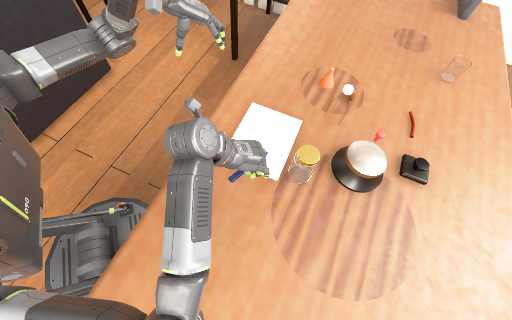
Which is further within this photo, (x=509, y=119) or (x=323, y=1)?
(x=323, y=1)

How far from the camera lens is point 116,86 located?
73.13 inches

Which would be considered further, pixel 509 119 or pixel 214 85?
pixel 214 85

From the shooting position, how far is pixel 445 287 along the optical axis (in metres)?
0.66

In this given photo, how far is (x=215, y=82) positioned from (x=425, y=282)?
1781 mm

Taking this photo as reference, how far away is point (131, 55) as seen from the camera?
2028 mm

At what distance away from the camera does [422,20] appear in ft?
4.15

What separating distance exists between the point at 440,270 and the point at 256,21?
241.5cm

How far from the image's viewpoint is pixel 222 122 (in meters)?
0.87

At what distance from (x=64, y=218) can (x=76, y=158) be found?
0.70 meters

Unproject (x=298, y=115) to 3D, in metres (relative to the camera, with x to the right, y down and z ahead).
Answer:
(0.160, -0.167, 0.910)

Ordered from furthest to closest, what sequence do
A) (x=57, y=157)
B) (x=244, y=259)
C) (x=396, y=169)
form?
(x=57, y=157) → (x=396, y=169) → (x=244, y=259)

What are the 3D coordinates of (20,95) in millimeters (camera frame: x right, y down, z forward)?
(-557, -153, 573)

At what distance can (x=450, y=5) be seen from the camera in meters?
1.35

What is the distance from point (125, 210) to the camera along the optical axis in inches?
44.31

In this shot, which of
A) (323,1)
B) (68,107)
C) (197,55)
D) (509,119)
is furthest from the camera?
(197,55)

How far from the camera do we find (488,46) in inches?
46.92

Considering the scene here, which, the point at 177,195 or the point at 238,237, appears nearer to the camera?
the point at 177,195

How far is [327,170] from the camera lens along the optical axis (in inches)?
31.69

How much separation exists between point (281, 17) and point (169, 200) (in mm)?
1157

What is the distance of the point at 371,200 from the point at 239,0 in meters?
2.52

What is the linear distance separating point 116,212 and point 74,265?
26.3cm

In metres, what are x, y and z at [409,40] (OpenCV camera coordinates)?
(0.743, -0.578, 1.173)
